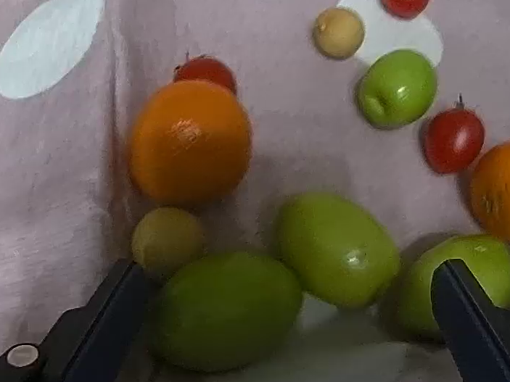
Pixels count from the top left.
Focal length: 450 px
### Suppose a robot must pull the small olive-yellow fruit at [168, 241], not push it, so it lines up with the image centre. Which side of the small olive-yellow fruit at [168, 241] should the gripper hold, left or right?
right

### Imagine arms parked at each side of the frame. Which arm, right or left, would need to stretch less to reach the pink cloth at [5, 194]?
left

### Suppose the image is cut down the middle and the two halves trade places. Would the part of the pink cloth at [5, 194] then sit in the right-hand half?
yes

